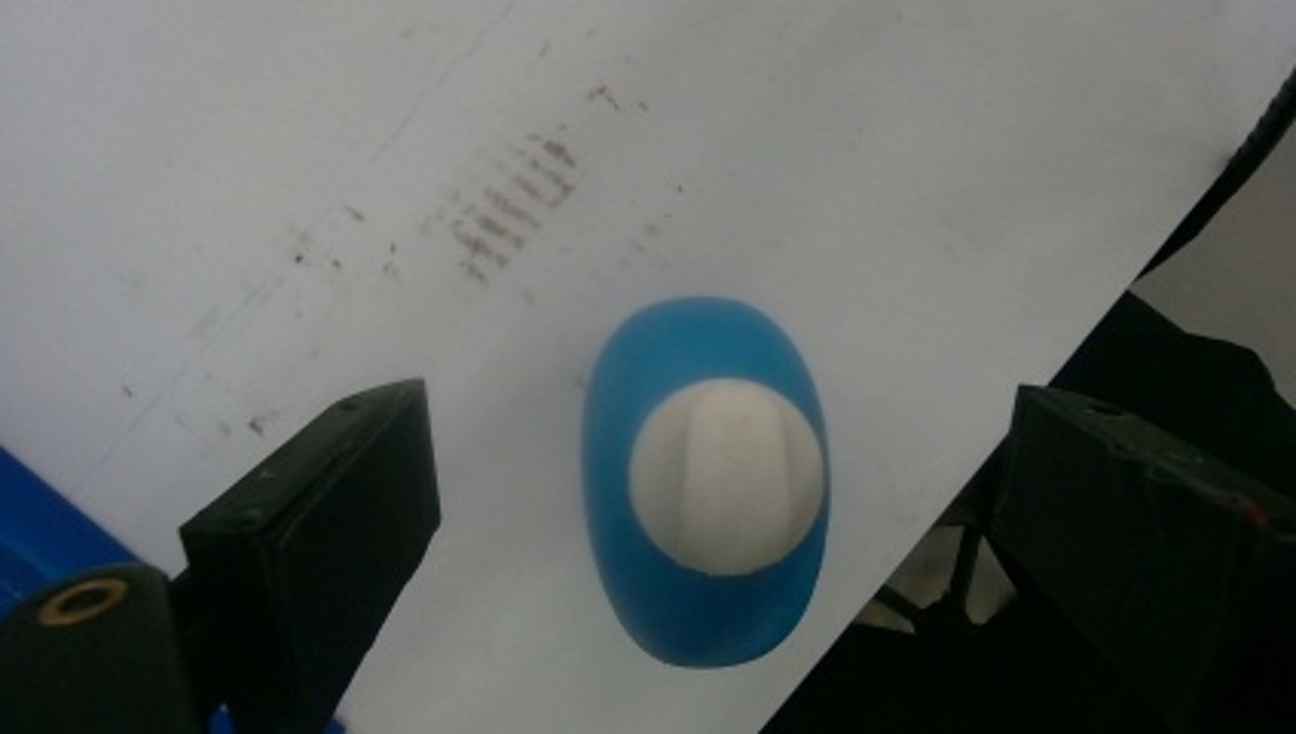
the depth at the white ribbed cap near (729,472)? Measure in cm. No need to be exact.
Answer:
10
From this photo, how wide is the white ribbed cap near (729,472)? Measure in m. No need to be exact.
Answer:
0.03
